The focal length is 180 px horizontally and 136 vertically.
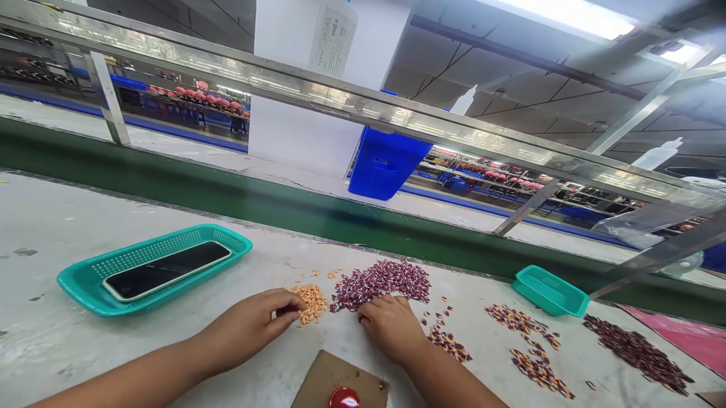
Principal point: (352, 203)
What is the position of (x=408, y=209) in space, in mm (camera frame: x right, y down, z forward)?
(317, 43, 1026)

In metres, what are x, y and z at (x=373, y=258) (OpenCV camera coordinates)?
(0.061, 0.212, 0.529)

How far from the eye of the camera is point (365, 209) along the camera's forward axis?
0.874 meters

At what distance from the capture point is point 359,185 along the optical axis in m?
1.002

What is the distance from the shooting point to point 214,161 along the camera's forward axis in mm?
923

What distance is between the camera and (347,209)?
0.830 metres

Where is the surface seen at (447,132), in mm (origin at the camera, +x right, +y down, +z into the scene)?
(2760, -2777, 5273)

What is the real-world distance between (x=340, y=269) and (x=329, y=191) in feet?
1.945

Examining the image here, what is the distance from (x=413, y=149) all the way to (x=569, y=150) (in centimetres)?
53.4

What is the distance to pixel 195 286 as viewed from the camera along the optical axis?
334 millimetres

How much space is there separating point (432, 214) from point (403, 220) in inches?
11.37

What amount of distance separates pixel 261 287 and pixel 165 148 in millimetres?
1101

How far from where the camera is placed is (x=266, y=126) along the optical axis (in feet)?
3.759

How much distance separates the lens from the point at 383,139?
33.14 inches

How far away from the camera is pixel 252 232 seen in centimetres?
49.8

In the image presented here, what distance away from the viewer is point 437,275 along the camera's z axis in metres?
0.535

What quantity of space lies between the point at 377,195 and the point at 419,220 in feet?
0.946
